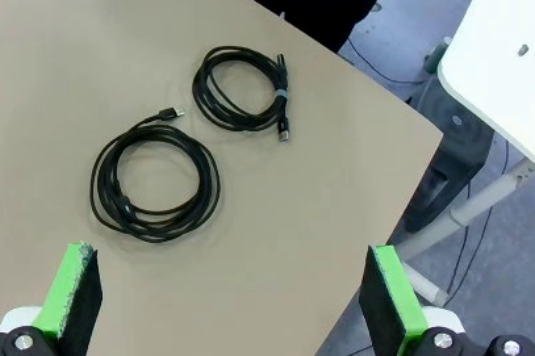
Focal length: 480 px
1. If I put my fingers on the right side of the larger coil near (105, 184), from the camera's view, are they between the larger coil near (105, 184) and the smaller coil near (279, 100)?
Yes.
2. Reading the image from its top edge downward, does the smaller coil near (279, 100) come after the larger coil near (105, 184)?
No.
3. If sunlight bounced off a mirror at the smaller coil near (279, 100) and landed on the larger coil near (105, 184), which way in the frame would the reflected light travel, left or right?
Left.
